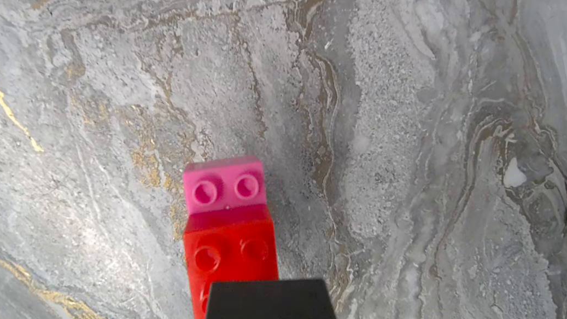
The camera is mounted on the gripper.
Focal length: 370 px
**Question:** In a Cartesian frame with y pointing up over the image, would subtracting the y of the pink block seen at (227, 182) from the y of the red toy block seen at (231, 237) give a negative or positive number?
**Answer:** Negative.

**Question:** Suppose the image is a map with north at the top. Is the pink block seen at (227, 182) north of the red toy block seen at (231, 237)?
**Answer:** Yes.

